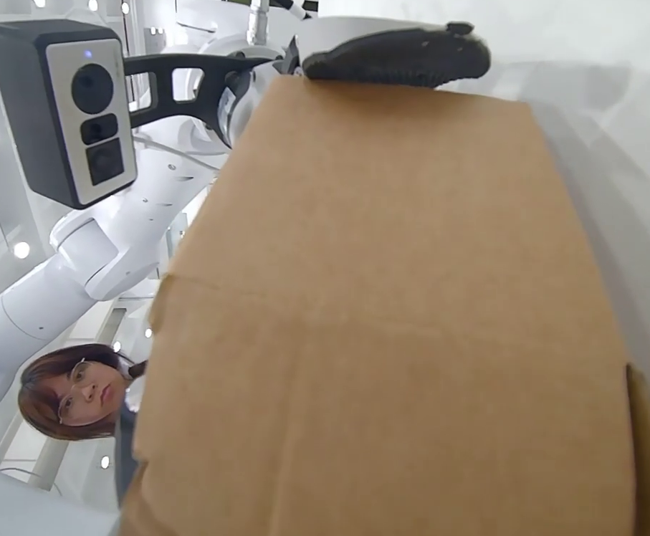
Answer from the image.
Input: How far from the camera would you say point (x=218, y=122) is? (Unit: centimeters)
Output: It's 19.4 centimeters away.
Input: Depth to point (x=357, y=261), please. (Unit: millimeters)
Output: Roughly 65 millimeters from the viewpoint.
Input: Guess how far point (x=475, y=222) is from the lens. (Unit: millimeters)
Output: Around 69 millimeters.
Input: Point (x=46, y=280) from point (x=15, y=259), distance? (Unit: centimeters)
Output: About 584.7 centimeters.
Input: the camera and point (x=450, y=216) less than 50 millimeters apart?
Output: no
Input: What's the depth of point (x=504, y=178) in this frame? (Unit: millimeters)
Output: 75 millimeters from the camera.
